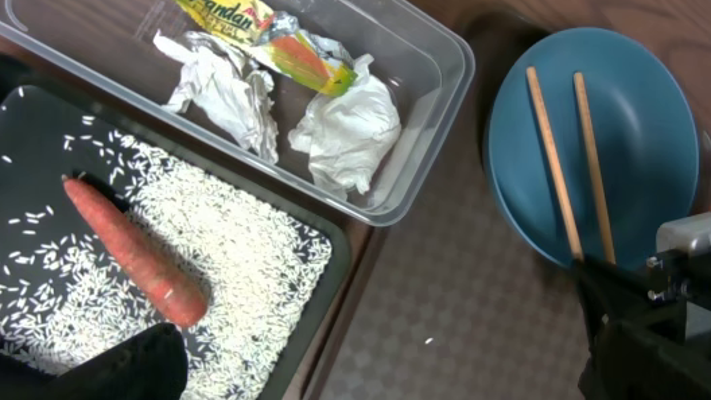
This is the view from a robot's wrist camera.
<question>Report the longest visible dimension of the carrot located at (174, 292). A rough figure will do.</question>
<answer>5 in</answer>
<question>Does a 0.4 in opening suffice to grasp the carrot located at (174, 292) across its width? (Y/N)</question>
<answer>N</answer>
